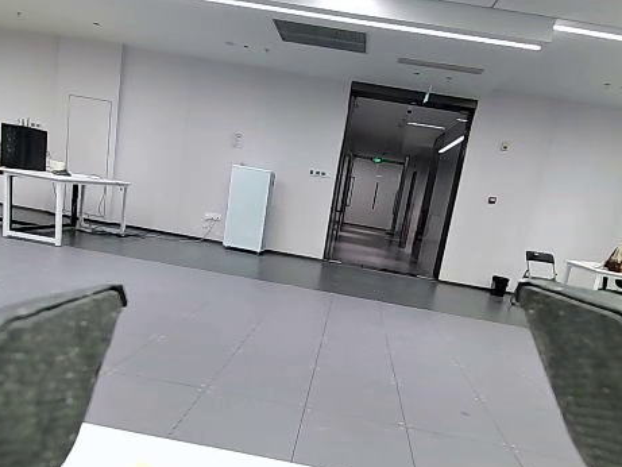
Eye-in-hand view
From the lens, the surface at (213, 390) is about 177.5 cm away.
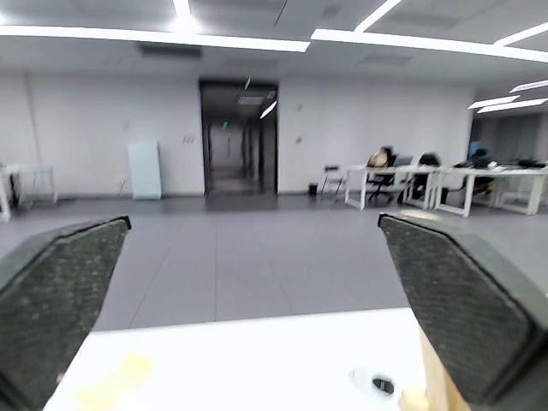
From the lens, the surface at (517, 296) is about 6.0 cm away.
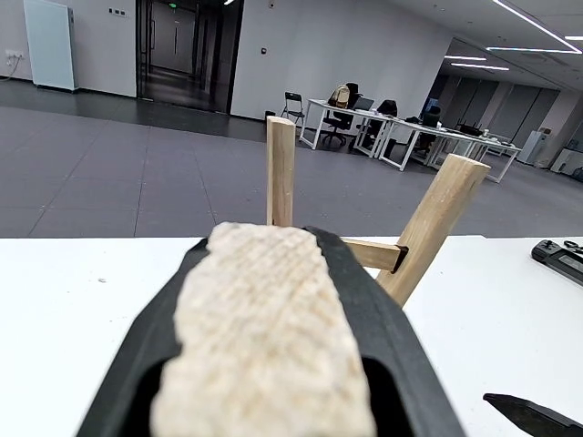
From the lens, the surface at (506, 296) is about 48.4 cm away.
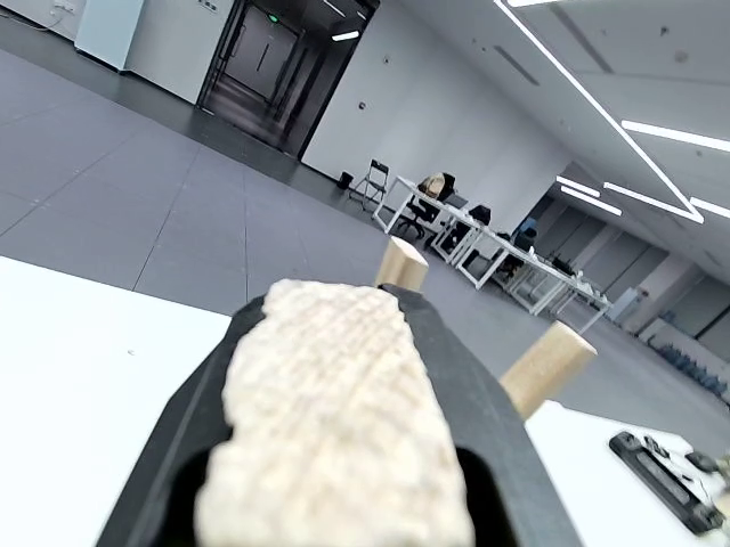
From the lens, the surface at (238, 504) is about 5.1 cm away.
